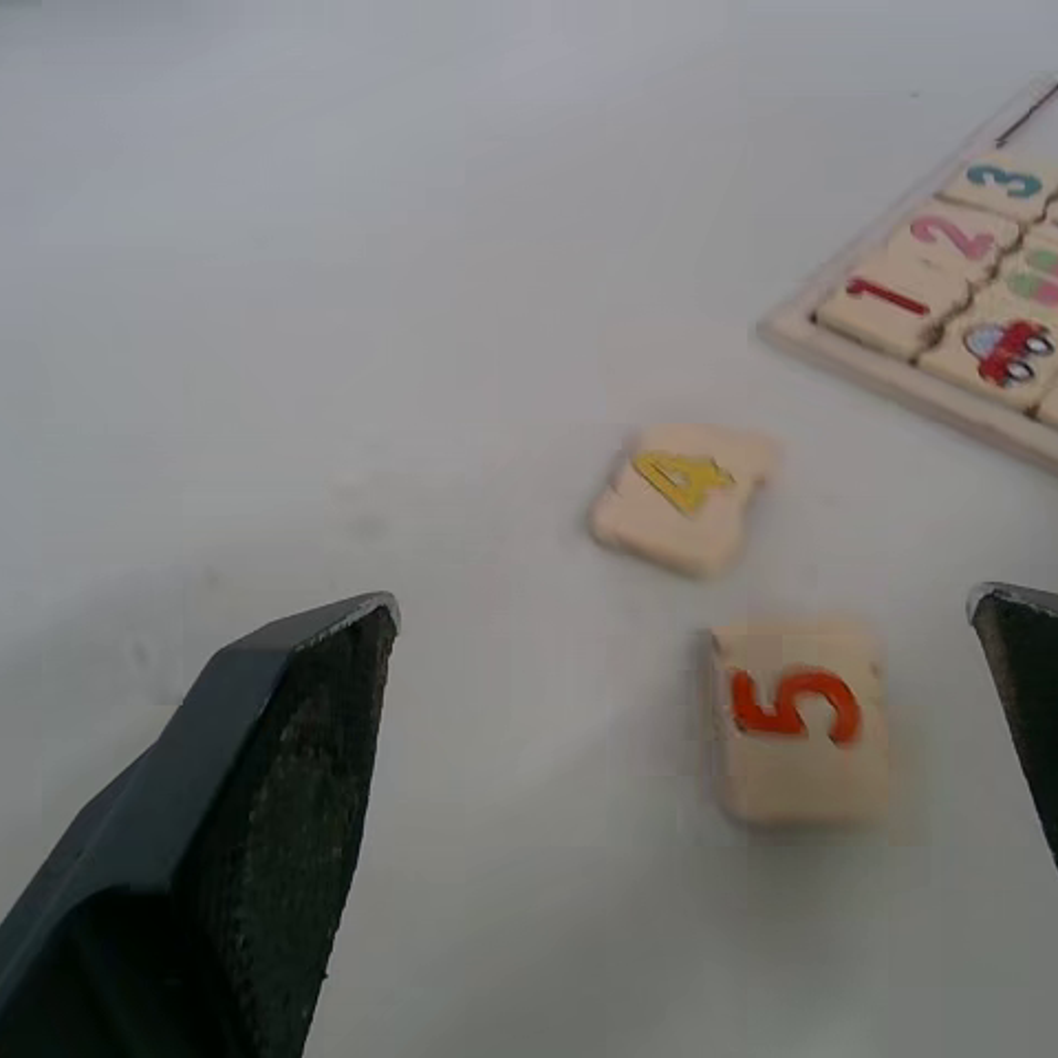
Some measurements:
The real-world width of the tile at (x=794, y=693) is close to 0.027 m.
